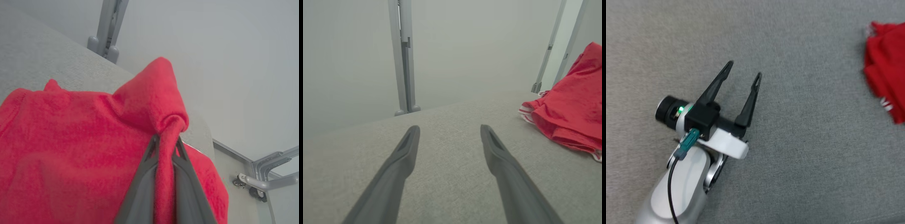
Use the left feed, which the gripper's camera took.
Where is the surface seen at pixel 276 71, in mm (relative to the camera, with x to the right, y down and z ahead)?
(430, -140, 490)

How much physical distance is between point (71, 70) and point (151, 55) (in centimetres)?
33.8

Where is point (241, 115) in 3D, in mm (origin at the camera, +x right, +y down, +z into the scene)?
(394, 13, 623)

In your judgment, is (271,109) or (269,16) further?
(271,109)

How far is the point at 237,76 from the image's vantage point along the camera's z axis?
0.534 metres

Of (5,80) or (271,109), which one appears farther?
(271,109)

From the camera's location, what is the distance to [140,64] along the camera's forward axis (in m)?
0.605

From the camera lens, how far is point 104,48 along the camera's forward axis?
0.602 metres

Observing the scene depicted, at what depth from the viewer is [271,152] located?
70.5 centimetres

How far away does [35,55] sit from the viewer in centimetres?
28.5

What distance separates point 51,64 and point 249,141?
0.810 m

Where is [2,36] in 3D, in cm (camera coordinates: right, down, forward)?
(-25.1, -12.9, 28.1)

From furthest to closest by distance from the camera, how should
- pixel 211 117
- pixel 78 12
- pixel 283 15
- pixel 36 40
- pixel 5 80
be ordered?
pixel 211 117
pixel 78 12
pixel 283 15
pixel 36 40
pixel 5 80

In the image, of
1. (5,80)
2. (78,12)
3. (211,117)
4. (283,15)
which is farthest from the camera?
(211,117)

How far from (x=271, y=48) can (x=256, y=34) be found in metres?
0.068

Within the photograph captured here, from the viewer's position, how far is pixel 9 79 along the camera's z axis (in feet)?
0.747

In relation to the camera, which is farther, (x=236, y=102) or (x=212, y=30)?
(x=236, y=102)

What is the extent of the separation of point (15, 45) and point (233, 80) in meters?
0.598

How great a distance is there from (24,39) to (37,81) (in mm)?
115

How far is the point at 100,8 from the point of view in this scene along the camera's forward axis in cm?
51.6

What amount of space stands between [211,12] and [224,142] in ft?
1.851

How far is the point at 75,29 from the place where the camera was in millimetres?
570

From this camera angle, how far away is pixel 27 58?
0.270 meters
